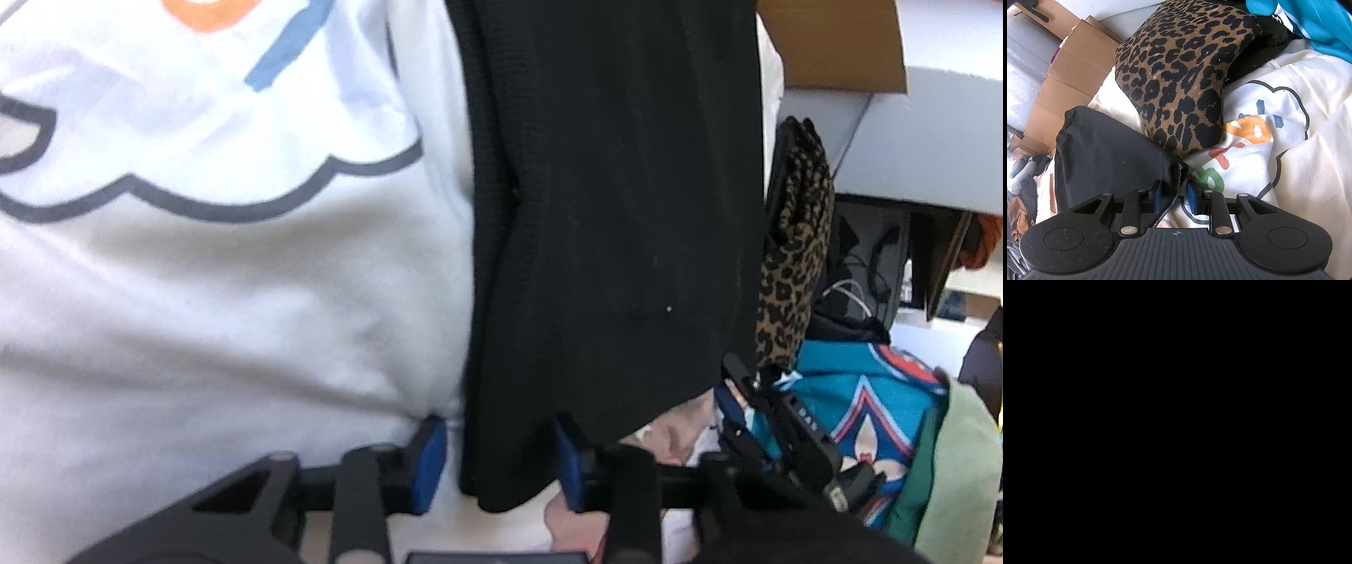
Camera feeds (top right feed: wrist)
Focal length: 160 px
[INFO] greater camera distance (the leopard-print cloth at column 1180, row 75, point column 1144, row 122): point column 1144, row 122
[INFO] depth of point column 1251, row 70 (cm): 15.1
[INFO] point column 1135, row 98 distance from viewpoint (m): 0.199
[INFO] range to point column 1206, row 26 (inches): 6.0
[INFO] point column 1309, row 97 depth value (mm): 111
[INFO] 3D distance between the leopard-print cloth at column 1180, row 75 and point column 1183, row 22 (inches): 4.0
